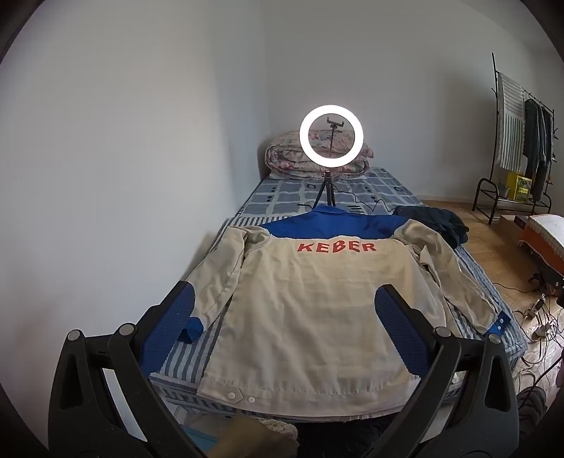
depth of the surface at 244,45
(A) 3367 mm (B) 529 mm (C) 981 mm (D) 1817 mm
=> (C)
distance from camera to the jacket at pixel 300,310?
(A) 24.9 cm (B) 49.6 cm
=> (B)
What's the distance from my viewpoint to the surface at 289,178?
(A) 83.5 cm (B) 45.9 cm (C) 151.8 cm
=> (C)
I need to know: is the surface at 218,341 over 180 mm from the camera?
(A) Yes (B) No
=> (A)
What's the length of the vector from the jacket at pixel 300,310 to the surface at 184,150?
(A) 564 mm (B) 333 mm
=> (A)
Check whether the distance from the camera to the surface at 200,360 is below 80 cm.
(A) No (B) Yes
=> (B)
